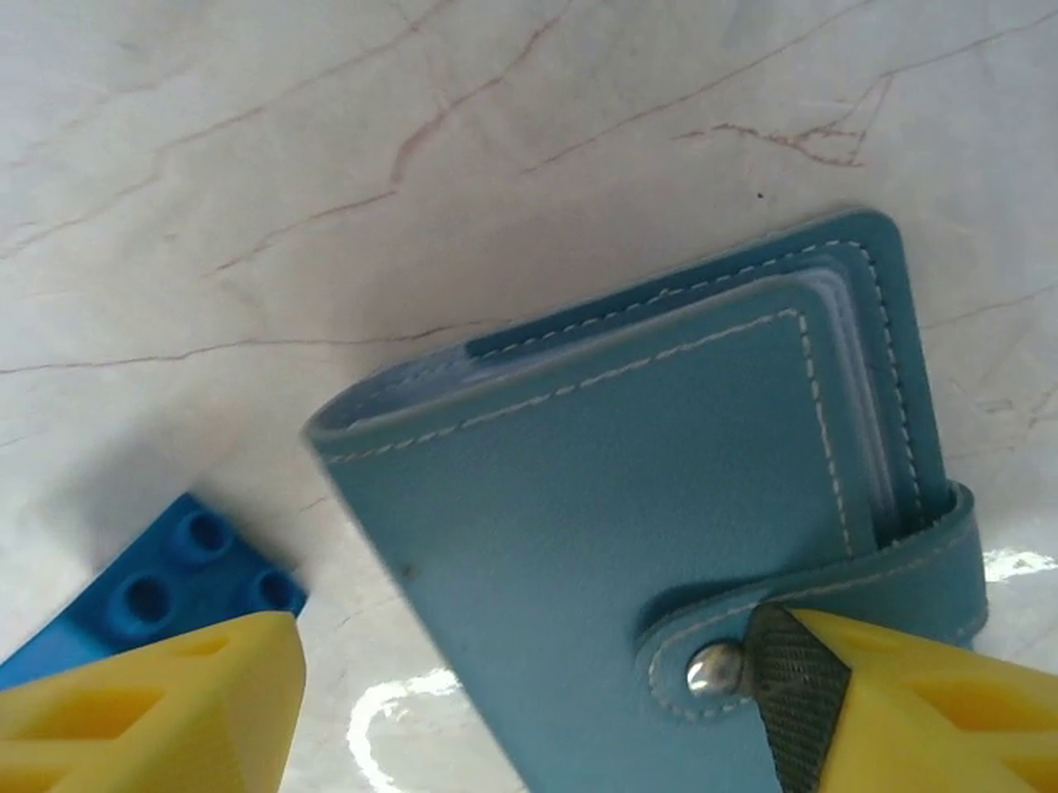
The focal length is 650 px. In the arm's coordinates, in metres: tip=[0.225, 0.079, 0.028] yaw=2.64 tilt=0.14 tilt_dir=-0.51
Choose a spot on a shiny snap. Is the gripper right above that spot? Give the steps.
Shiny snap: pixel (714, 669)
Spot straight below the gripper: (531, 643)
Offset right in the image ≈ 0.025 m
Offset up in the image ≈ -0.002 m
Image right, in the arm's axes = (cos(yaw), sin(yaw)) = (cos(2.64), sin(2.64)) = (-0.877, 0.481)
Image up, in the arm's axes = (-sin(yaw), cos(yaw)) = (-0.481, -0.877)
Move = offset right * image right + offset up * image up = 0.025 * (-0.877, 0.481) + (-0.002) * (-0.481, -0.877) = (-0.021, 0.014) m
Target = tip + move = (0.225, 0.079) + (-0.021, 0.014) = (0.204, 0.093) m
Length of the move = sqrt((-0.021)^2 + 0.014^2) = 0.025 m
Lined up (within 0.02 m)? 0.025 >= 0.02, so no
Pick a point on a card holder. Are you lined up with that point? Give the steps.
Card holder: pixel (629, 498)
Spot straight below the gripper: (531, 643)
Offset right in the image ≈ 0.012 m
Offset up in the image ≈ 0.026 m
Image right, in the arm's axes = (cos(yaw), sin(yaw)) = (cos(2.64), sin(2.64)) = (-0.877, 0.481)
Image up, in the arm's axes = (-sin(yaw), cos(yaw)) = (-0.481, -0.877)
Move = offset right * image right + offset up * image up = 0.012 * (-0.877, 0.481) + 0.026 * (-0.481, -0.877) = (-0.023, -0.017) m
Target = tip + move = (0.225, 0.079) + (-0.023, -0.017) = (0.202, 0.062) m
Length of the move = sqrt((-0.023)^2 + (-0.017)^2) = 0.029 m
Lined up (within 0.02 m)? 0.029 >= 0.02, so no
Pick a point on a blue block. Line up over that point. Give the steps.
Blue block: pixel (167, 570)
Spot straight below the gripper: (531, 643)
Offset right in the image ≈ -0.062 m
Offset up in the image ≈ 0.001 m
Image right, in the arm's axes = (cos(yaw), sin(yaw)) = (cos(2.64), sin(2.64)) = (-0.877, 0.481)
Image up, in the arm's axes = (-sin(yaw), cos(yaw)) = (-0.481, -0.877)
Move = offset right * image right + offset up * image up = -0.062 * (-0.877, 0.481) + 0.001 * (-0.481, -0.877) = (0.054, -0.031) m
Target = tip + move = (0.225, 0.079) + (0.054, -0.031) = (0.279, 0.048) m
Length of the move = sqrt(0.054^2 + (-0.031)^2) = 0.062 m
Lined up already (within 0.02 m)? 0.062 >= 0.02, so no
